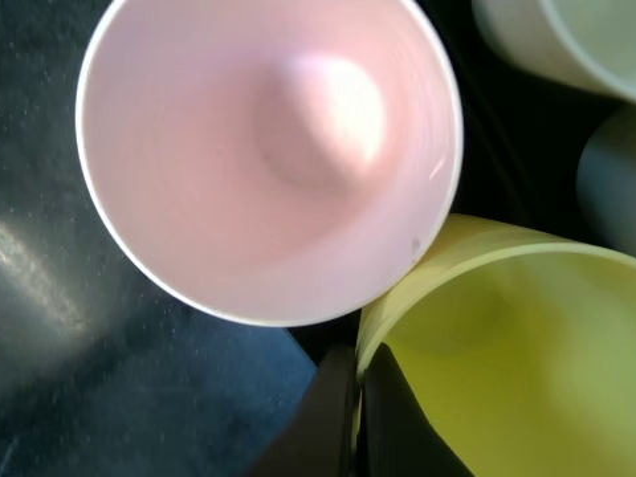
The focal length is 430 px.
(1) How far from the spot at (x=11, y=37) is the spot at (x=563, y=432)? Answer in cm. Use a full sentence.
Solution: The vector from the spot at (x=563, y=432) to the spot at (x=11, y=37) has a length of 23.5 centimetres.
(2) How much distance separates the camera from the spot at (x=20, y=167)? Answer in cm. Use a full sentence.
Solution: Seen from the camera, the spot at (x=20, y=167) lies at a depth of 18.3 centimetres.
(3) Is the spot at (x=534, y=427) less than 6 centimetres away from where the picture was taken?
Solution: nope
